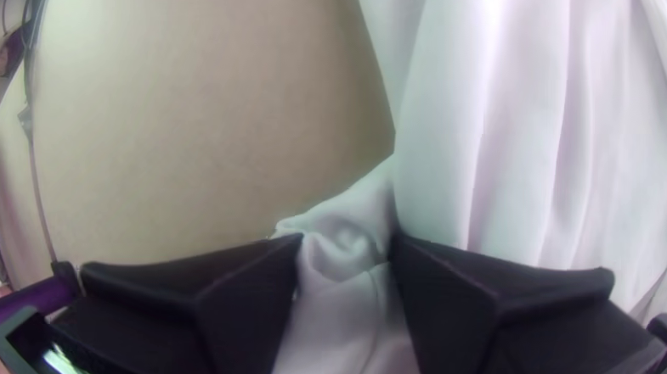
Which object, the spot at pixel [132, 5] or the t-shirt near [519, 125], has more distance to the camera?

the spot at pixel [132, 5]

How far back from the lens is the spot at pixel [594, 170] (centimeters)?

8.6cm

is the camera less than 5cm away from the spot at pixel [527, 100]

no

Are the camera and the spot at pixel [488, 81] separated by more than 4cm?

yes

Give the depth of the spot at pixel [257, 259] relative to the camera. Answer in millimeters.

68mm

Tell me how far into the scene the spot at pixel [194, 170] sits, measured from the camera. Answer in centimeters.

11.7cm

